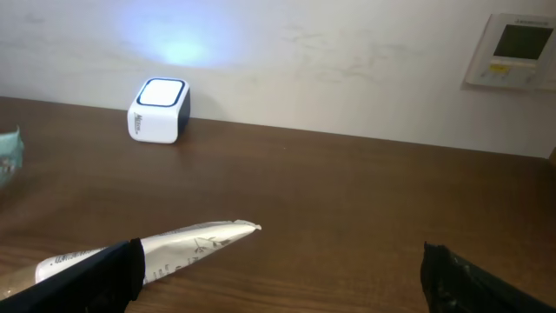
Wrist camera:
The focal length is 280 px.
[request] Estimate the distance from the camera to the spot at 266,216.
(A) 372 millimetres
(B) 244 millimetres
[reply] (A)
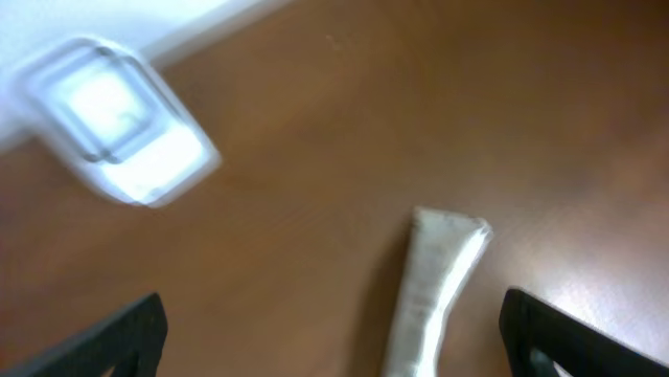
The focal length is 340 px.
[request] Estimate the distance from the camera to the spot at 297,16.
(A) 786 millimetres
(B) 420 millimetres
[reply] (B)
